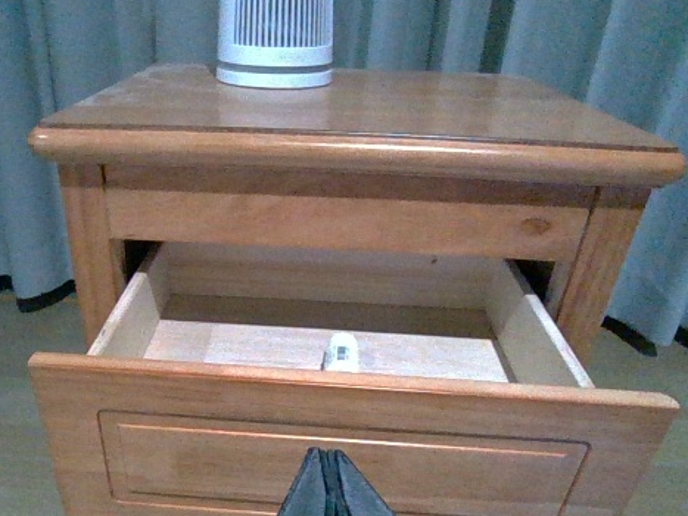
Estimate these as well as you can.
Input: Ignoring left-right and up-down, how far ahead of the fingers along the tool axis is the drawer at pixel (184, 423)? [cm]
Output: 20.6 cm from the fingertips.
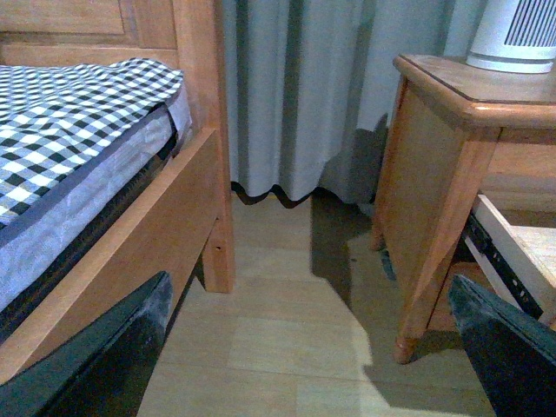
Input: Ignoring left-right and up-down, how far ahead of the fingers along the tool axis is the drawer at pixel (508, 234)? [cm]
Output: 23.2 cm from the fingertips.
